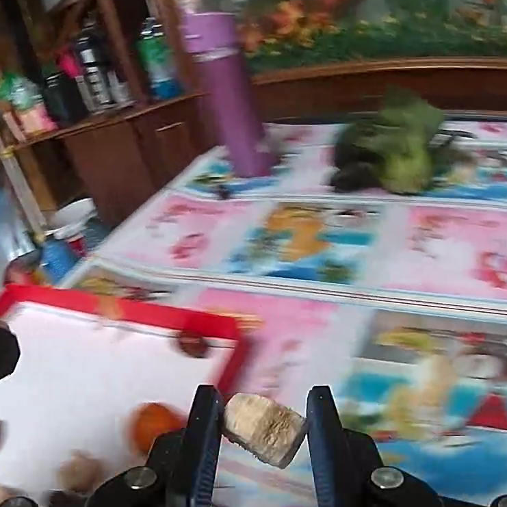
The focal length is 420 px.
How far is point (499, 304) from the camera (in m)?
0.26
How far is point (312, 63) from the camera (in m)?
1.18
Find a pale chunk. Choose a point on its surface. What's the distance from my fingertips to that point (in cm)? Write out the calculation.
Where the fingertips would meet: at (266, 404), depth ≈ 12.9 cm
Pale chunk: at (265, 430), depth ≈ 10.5 cm
Ahead = object depth − fingertip depth = 10.5 − 12.9 = -2.4 cm
Right of the fingertips ≈ 0.0 cm
Down from the fingertips ≈ 0.0 cm
Straight-line distance = √(ahead² + right² + down²) = √((-2.4)² + 0.0² + 0.0²) = 2.4 cm
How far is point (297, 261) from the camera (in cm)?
35.0
